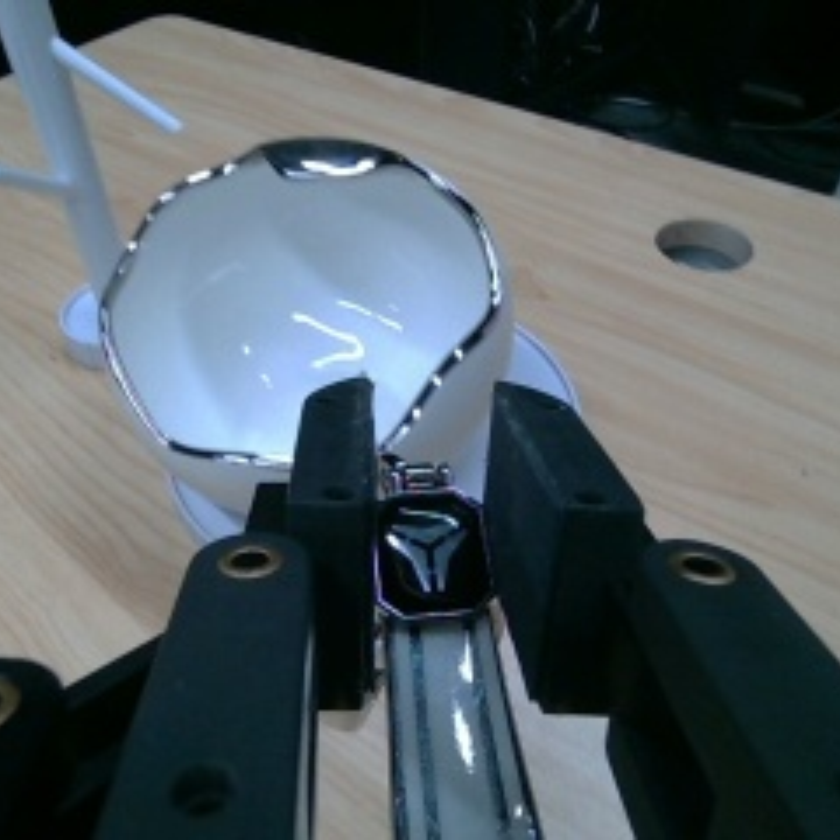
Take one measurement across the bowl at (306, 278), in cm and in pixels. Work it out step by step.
Real span ≈ 12.7 cm
Edge pixels: (107, 366), (500, 265)
Span in the image = √((500 − 107)² + (366 − 265)²) = 406 px
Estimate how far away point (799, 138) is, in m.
1.819
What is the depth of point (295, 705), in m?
0.055
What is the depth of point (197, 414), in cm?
26.6
